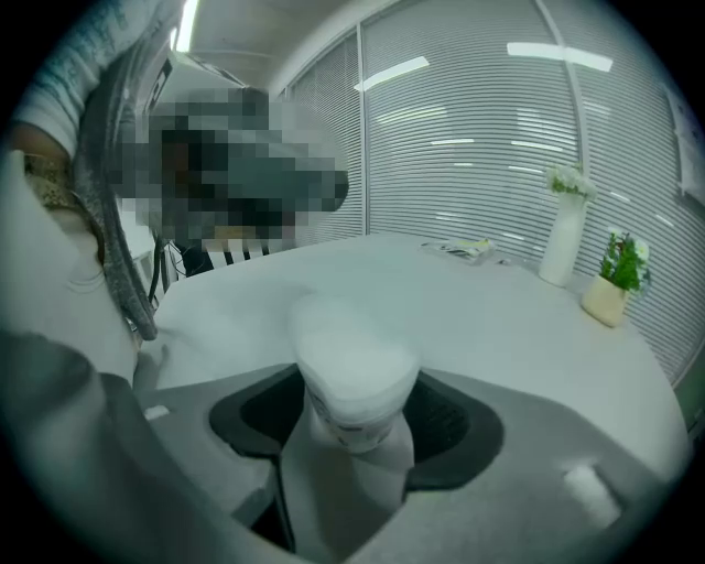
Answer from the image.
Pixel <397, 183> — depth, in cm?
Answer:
Roughly 85.2 centimeters
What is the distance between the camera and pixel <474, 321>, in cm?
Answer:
Roughly 19.7 centimeters
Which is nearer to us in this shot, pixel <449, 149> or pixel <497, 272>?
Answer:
Pixel <497, 272>
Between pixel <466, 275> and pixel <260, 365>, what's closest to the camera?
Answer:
Pixel <260, 365>
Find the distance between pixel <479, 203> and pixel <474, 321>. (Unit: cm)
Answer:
Roughly 69.9 centimeters
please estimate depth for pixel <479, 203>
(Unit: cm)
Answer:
Roughly 60.0 centimeters
